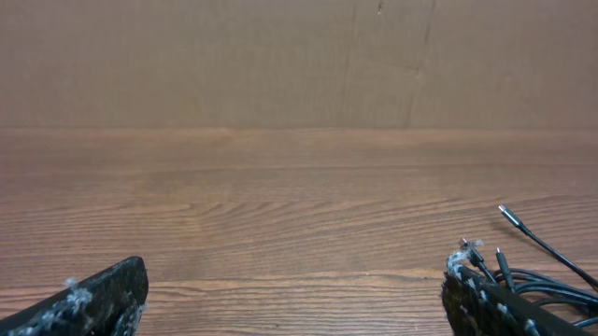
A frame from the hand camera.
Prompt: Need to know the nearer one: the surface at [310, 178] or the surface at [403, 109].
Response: The surface at [310, 178]

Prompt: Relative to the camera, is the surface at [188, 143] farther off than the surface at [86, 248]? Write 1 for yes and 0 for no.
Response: 1

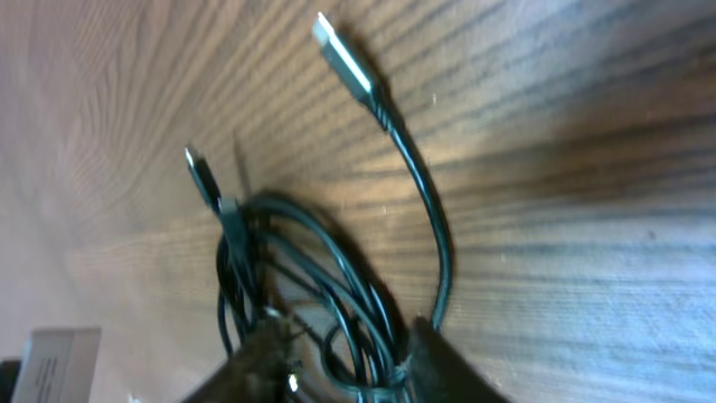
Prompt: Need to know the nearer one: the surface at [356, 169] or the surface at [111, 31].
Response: The surface at [356, 169]

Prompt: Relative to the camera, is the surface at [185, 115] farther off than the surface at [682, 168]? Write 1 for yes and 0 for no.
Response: 1

